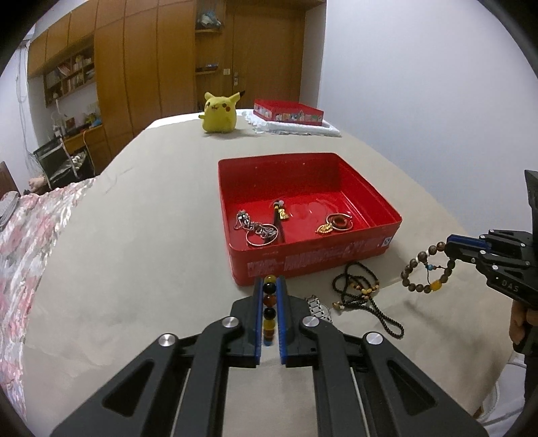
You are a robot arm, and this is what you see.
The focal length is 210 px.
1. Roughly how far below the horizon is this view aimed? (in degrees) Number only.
40
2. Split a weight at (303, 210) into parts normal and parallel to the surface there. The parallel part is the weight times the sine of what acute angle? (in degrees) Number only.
1
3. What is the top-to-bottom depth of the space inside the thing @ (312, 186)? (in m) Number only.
0.064
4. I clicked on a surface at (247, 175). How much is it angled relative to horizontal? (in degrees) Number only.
82
